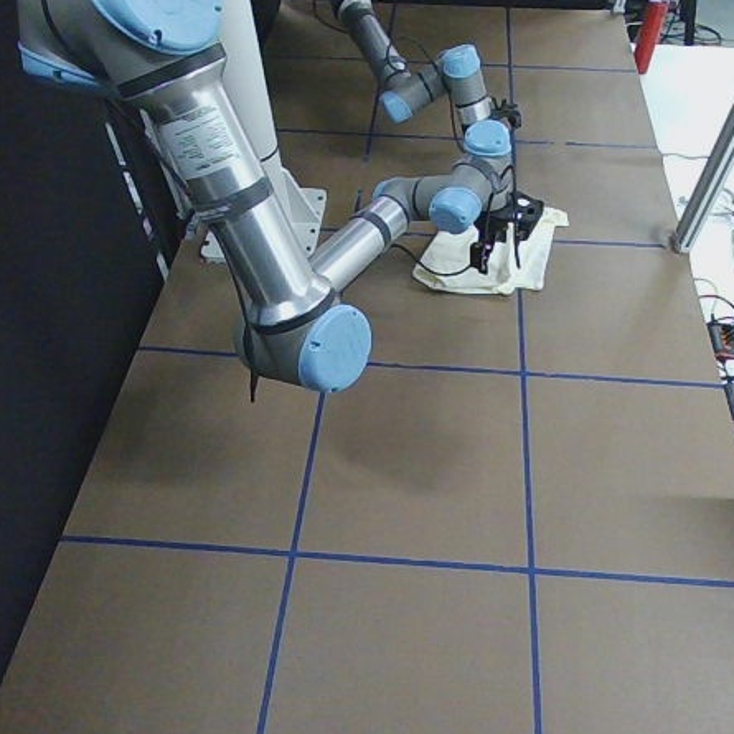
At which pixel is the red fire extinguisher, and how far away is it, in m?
(654, 22), 1.964 m
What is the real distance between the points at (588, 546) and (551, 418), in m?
0.258
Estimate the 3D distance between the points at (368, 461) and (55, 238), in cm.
65.4
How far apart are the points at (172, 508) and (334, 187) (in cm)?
91.4
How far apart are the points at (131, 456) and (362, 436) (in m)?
0.425
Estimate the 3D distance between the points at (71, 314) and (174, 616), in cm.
56.2
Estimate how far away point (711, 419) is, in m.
1.174
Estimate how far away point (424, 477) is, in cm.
110.3
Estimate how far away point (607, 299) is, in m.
1.355
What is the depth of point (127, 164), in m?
1.261
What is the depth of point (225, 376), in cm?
122.6
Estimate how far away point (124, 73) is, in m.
0.583
